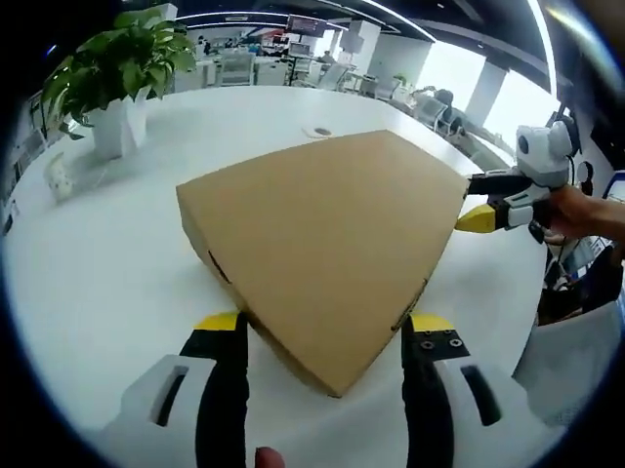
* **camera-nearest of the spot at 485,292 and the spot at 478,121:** the spot at 485,292
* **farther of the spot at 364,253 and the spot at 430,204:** the spot at 430,204
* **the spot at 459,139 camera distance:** 350 cm
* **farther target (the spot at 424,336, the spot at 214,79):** the spot at 214,79
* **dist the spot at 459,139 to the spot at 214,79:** 481 cm
